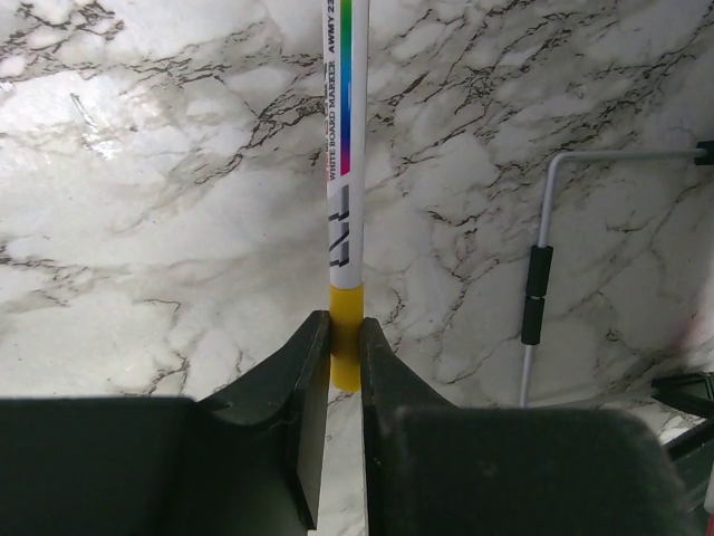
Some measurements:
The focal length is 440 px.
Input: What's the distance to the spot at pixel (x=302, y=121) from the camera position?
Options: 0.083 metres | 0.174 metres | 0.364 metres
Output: 0.174 metres
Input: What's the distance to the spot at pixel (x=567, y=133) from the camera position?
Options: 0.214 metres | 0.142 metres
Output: 0.214 metres
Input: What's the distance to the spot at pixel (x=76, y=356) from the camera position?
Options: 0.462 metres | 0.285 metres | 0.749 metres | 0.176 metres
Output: 0.176 metres
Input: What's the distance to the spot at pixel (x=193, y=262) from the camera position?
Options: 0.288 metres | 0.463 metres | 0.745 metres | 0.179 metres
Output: 0.179 metres
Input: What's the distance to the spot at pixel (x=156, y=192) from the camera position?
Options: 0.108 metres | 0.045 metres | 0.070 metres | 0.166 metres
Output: 0.166 metres
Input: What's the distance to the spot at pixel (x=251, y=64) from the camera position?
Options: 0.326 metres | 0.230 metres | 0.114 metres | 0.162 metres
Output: 0.162 metres
